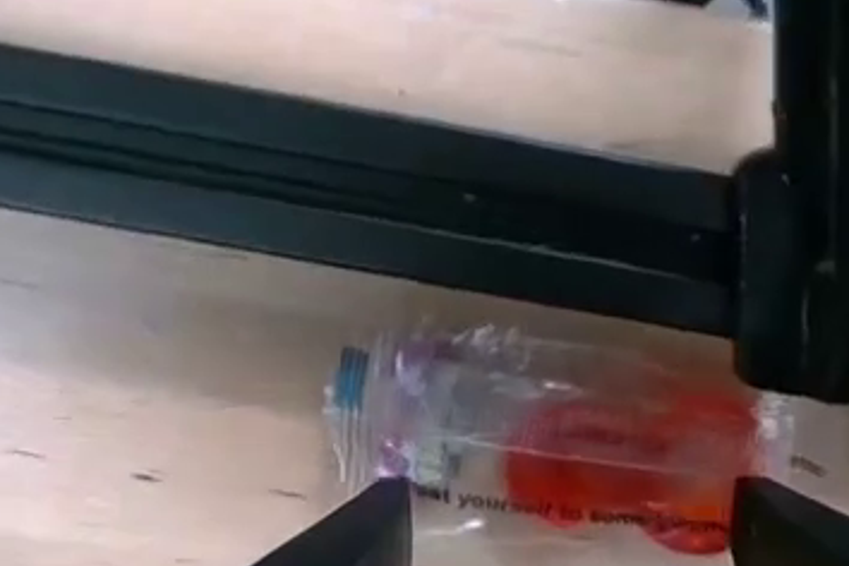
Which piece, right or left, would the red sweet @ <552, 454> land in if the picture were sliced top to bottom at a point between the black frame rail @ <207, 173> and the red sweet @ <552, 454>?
right
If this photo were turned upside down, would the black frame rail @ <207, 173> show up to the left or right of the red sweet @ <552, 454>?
right
